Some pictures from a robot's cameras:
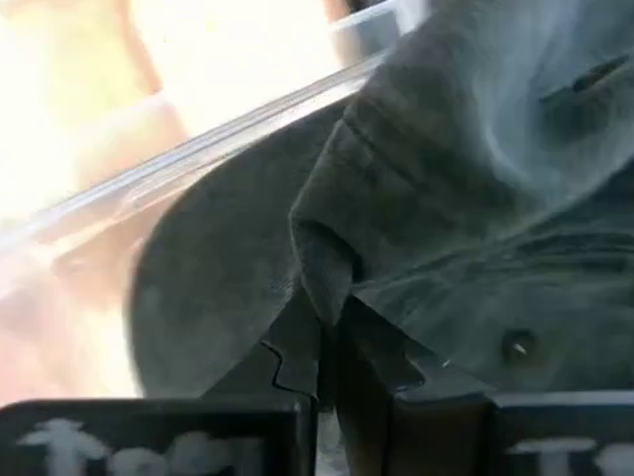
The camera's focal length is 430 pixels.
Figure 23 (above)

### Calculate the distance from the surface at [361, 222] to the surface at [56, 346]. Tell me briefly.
I'd say 17.4 centimeters.

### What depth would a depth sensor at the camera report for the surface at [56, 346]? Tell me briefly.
Roughly 19.9 centimeters.

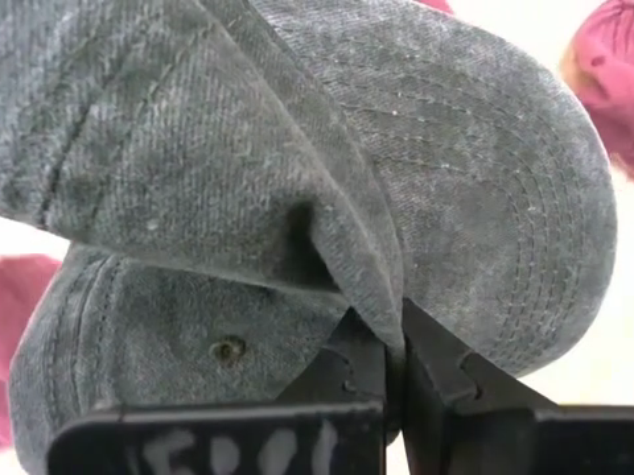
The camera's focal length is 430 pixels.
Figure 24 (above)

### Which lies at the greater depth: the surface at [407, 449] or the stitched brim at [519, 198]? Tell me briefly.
Probably the stitched brim at [519, 198].

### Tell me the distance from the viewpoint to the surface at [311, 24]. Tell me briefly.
10.0 centimeters or so.

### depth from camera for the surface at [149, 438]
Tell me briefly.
3.7 centimeters or so.

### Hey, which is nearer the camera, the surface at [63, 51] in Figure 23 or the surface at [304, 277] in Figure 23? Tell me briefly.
The surface at [304, 277] in Figure 23 sits closer.

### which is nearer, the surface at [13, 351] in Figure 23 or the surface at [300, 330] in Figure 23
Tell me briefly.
The nearer one is the surface at [300, 330] in Figure 23.

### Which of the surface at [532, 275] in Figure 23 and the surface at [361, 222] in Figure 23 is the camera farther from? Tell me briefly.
The surface at [532, 275] in Figure 23 is more distant.

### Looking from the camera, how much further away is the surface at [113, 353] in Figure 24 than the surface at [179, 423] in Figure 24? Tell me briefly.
My estimate is 7.4 centimeters.

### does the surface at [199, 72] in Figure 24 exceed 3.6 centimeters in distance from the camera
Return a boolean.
True

